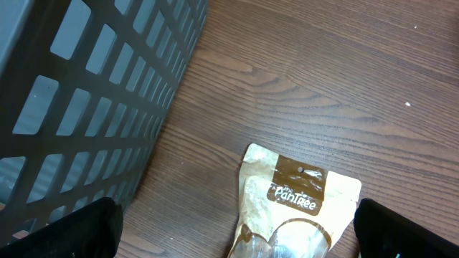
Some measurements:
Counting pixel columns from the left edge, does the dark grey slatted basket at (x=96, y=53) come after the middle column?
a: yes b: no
b
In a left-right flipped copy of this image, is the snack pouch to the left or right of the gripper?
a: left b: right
a
